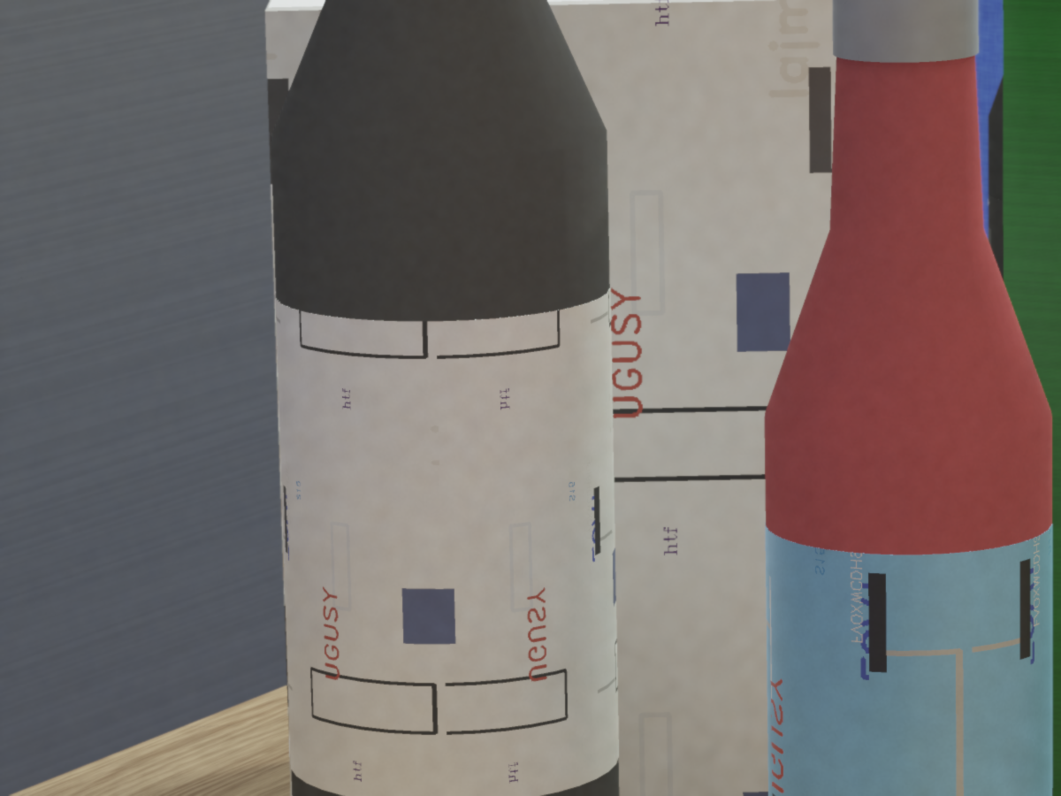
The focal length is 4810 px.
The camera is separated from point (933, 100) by 0.978 m.
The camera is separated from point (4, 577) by 1.581 m.
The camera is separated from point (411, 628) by 1.070 m.
